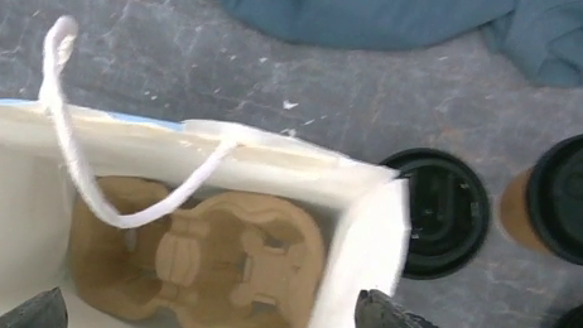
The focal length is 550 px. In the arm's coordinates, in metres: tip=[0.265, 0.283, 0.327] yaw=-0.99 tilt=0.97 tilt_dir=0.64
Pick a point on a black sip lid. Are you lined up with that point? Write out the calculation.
Black sip lid: pixel (451, 201)
Going straight down, the gripper lands at: (242, 291)
Error right in the picture ≈ 0.137 m
Error up in the picture ≈ 0.059 m
Picture right, in the arm's axes = (cos(yaw), sin(yaw)) = (cos(-0.99), sin(-0.99)) = (0.549, -0.836)
Picture up, in the arm's axes = (-sin(yaw), cos(yaw)) = (0.836, 0.549)
Move = error right · picture right + error up · picture up = 0.137 · (0.549, -0.836) + 0.059 · (0.836, 0.549) = (0.125, -0.082) m
Goal = tip + move = (0.265, 0.283) + (0.125, -0.082) = (0.390, 0.201) m
Distance to move = √(0.125² + (-0.082)²) = 0.149 m
Lined up (within 0.02 m)? 0.149 ≥ 0.02, so no
